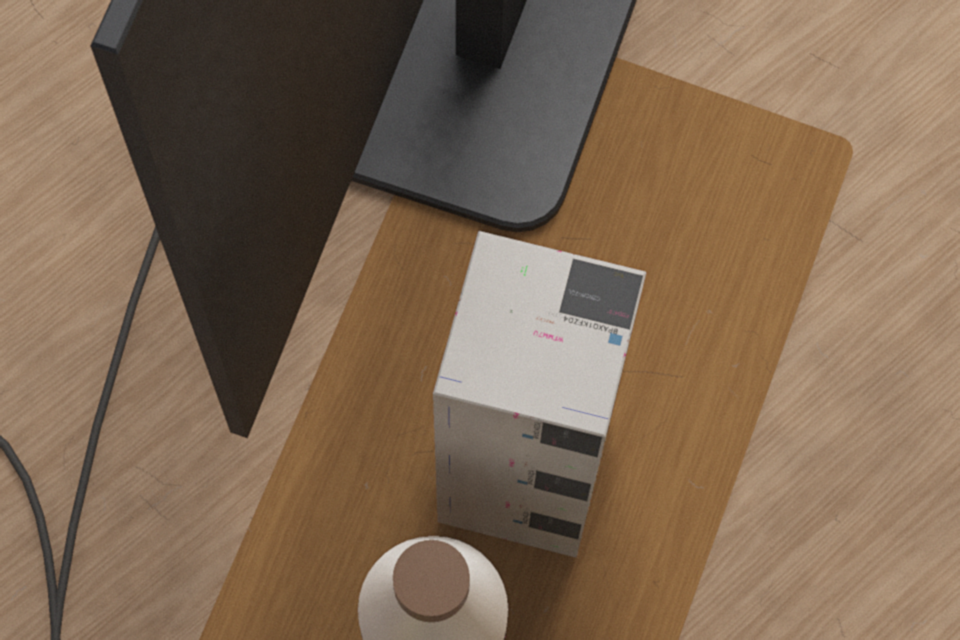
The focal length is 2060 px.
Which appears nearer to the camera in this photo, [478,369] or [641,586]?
[478,369]

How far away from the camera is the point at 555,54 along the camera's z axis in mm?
1084

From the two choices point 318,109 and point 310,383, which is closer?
point 318,109

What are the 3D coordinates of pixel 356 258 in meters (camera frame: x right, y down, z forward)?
(-0.063, -0.032, 1.056)

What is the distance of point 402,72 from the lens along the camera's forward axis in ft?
3.541

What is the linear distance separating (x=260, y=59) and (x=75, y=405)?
15.12 inches

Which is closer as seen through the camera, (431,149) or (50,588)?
(50,588)

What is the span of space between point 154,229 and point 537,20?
0.753 feet

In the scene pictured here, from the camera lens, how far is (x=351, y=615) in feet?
3.256

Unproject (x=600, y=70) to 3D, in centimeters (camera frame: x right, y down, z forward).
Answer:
(6.3, -13.1, 108.1)

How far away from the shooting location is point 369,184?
106.3cm

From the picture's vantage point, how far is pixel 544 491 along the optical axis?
0.905 meters

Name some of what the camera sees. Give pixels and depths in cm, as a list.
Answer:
- bottle [433, 594]: 79.4 cm

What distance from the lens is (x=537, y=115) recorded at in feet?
3.516

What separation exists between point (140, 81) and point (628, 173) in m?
0.532

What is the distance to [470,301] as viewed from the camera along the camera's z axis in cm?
82.5

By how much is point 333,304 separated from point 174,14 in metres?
0.475

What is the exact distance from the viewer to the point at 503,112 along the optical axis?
3.517ft
